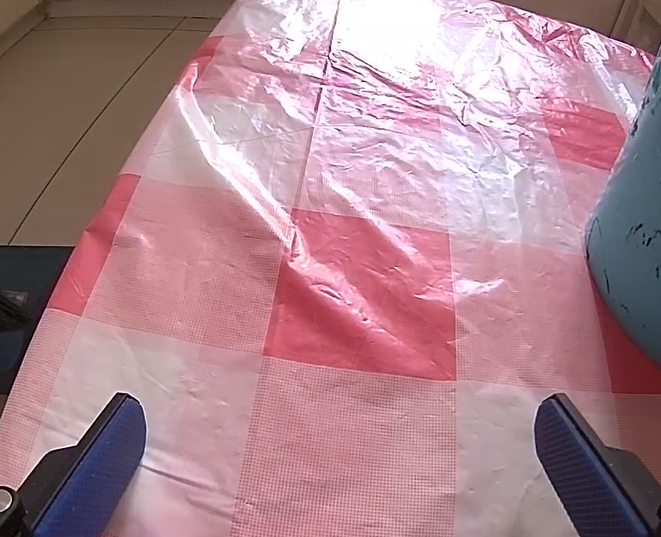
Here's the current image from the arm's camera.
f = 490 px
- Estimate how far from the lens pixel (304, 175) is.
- Approximately 17 centimeters
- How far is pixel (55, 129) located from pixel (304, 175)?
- Approximately 87 centimeters
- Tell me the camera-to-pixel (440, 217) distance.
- Approximately 17 centimeters
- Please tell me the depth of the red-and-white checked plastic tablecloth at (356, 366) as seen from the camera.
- Approximately 13 centimeters
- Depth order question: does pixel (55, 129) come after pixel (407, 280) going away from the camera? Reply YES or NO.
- YES
